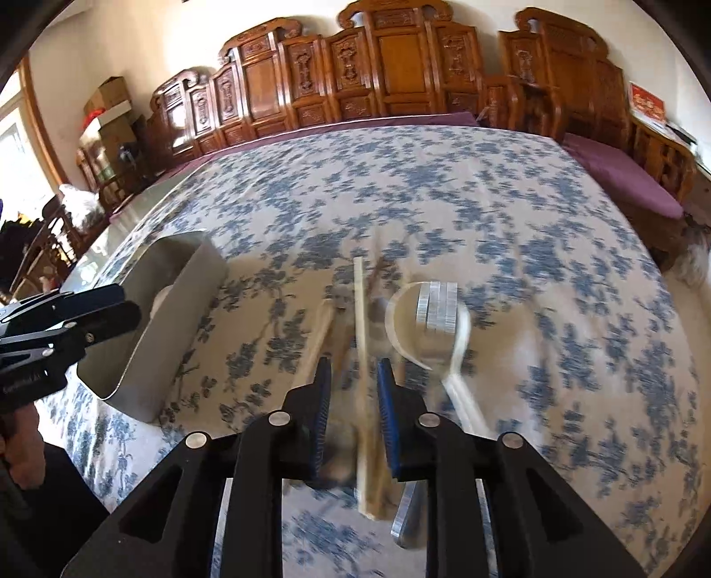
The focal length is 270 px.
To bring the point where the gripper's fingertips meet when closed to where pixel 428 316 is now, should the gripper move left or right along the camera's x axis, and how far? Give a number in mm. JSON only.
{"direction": "right", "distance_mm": 51}

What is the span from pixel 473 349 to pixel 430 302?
47 mm

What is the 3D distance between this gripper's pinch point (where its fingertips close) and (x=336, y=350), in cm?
7.7

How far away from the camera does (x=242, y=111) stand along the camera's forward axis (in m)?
1.150

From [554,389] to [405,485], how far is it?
121 millimetres

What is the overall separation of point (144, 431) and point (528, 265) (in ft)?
1.301

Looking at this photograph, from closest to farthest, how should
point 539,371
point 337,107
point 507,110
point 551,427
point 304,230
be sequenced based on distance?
point 551,427
point 539,371
point 304,230
point 507,110
point 337,107

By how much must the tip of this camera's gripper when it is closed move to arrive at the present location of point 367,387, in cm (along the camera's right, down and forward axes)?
(0.8, 2.2, 4.9)

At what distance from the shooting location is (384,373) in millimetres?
114

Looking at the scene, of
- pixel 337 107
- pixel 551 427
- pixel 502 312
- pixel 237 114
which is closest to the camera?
pixel 551 427

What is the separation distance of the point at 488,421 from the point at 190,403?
231 mm

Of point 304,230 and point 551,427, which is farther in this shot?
point 304,230

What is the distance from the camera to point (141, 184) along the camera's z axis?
52.45 inches

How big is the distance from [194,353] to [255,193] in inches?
12.15

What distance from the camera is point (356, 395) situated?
0.587ft

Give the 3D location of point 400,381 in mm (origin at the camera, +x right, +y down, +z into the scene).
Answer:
(31, 55, 179)

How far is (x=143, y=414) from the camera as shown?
0.175m

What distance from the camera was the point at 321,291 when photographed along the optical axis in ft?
0.810

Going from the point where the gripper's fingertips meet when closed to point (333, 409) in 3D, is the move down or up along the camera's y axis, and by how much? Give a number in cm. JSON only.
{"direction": "down", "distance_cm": 3.8}

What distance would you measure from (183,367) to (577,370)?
13.31 inches

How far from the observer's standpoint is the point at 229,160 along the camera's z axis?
2.082 feet

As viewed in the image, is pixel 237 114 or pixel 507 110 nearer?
pixel 507 110

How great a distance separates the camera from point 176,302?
0.711 feet

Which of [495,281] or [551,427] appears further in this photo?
[495,281]

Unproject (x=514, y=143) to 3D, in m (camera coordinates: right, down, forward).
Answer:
(0.328, -0.320, 0.422)

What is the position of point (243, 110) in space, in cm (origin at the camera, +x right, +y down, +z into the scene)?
(-60.5, -103.7, 114.3)

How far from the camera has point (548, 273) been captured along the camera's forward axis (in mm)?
211
